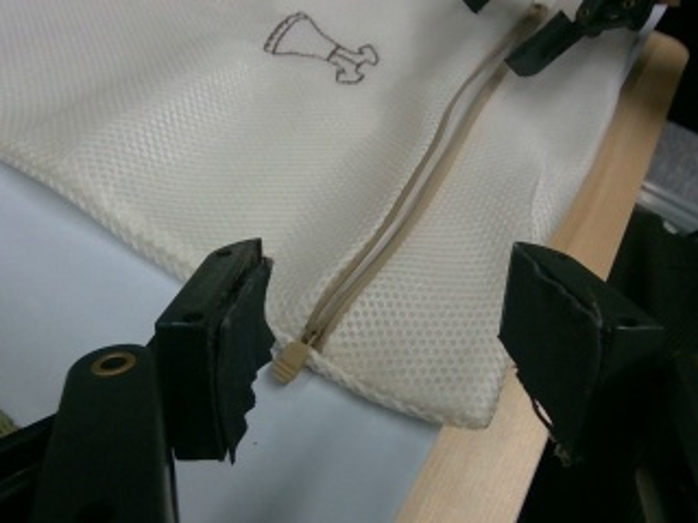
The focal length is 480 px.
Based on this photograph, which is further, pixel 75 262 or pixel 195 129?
pixel 195 129

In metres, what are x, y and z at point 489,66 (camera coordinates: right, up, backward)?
(0.095, 0.132, -0.320)

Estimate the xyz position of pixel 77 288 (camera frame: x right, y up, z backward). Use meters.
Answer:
(-0.118, -0.012, -0.203)

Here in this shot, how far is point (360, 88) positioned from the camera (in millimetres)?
296

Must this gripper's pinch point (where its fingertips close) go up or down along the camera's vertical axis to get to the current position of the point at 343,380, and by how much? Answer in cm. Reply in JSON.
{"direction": "down", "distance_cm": 4.1}

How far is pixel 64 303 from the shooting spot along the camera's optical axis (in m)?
0.198

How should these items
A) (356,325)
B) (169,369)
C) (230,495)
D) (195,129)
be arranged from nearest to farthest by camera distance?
1. (169,369)
2. (230,495)
3. (356,325)
4. (195,129)

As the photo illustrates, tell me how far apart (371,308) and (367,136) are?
0.113m

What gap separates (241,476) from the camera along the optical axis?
169 millimetres

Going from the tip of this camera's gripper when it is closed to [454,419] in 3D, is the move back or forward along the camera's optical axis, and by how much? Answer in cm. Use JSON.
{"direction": "forward", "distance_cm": 7.0}

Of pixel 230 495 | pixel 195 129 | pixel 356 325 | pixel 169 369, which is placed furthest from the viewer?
pixel 195 129

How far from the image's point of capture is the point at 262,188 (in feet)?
0.791

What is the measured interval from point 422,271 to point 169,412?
0.163 meters

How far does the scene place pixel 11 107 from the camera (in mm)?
251

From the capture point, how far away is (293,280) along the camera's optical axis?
0.211 m

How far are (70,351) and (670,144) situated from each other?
1584 mm

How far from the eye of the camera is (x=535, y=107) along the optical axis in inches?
11.60

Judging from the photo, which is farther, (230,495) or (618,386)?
(230,495)

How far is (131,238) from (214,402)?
0.558 ft

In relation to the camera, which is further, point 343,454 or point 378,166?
point 378,166

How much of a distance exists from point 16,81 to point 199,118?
107 millimetres

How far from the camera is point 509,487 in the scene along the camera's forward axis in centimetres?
19.4

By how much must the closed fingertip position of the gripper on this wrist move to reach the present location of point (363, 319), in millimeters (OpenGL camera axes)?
(-2, -17, -89)

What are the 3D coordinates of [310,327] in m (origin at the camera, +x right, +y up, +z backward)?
(-0.016, -0.028, -0.198)

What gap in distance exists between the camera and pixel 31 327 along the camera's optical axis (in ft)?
0.625

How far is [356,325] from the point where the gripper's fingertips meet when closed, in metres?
0.089

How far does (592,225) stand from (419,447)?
0.182m
